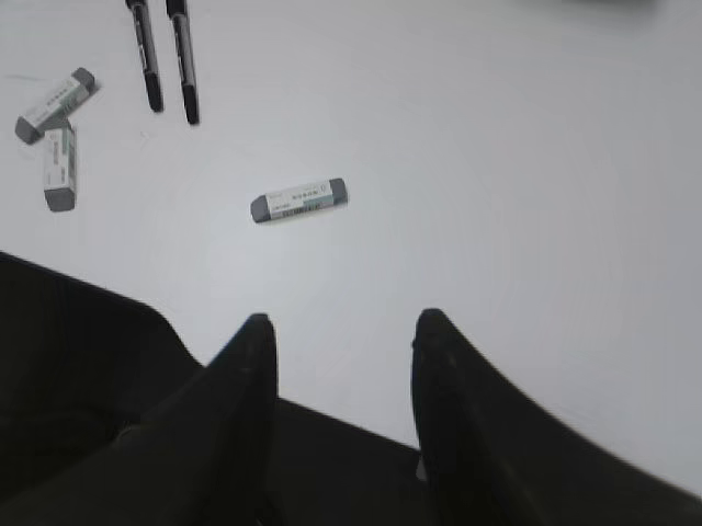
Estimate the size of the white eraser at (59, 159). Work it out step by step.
Actual size ≈ 5.6 cm
Edges: (59, 128), (59, 210)
Apparent size = 210 − 128 = 82 px
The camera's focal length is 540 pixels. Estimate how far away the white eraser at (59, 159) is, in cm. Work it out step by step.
Distance from the camera = focal length × actual size ÷ apparent size = 540 × 5.6 ÷ 82 = 36.9 cm
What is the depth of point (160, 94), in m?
0.384
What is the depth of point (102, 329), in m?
0.331
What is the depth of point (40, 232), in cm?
34.5
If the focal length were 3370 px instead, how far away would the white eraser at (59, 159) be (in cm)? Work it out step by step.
Distance from the camera = focal length × actual size ÷ apparent size = 3370 × 5.6 ÷ 82 = 230.1 cm
